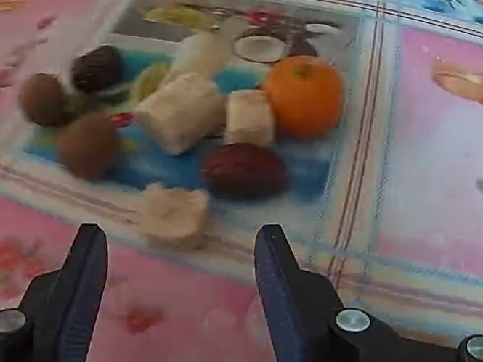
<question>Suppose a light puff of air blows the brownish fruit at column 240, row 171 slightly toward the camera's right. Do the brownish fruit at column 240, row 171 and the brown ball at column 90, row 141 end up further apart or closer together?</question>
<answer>further apart</answer>
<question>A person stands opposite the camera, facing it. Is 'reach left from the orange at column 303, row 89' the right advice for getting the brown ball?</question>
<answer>no</answer>
